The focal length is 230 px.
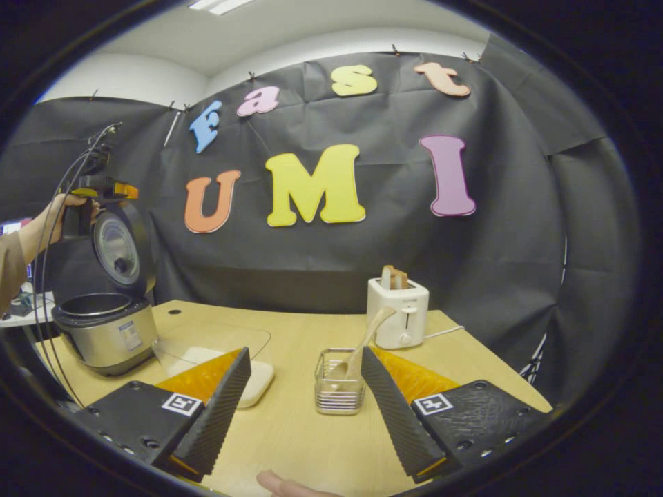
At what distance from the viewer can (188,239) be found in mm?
889

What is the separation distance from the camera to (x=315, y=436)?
20.0 cm

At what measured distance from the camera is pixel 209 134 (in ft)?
3.074

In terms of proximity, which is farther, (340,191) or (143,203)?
(143,203)

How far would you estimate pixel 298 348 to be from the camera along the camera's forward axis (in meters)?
0.504

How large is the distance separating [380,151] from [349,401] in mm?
777

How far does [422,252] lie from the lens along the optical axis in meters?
0.683

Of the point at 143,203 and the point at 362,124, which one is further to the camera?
the point at 143,203

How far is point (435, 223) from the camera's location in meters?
0.662

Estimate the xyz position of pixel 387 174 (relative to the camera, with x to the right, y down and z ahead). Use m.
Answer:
(0.186, -0.276, 0.696)

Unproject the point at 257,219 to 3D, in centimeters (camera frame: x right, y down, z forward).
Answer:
(-27.8, -12.9, 82.8)

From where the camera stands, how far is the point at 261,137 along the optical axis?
0.852m

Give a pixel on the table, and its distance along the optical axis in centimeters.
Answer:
(292, 428), 21.6 centimeters

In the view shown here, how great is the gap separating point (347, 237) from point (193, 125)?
1182 mm

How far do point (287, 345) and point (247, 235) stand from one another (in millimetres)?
509

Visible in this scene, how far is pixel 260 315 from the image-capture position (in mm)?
749

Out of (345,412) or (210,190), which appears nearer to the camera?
(345,412)

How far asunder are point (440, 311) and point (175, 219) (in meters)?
1.233
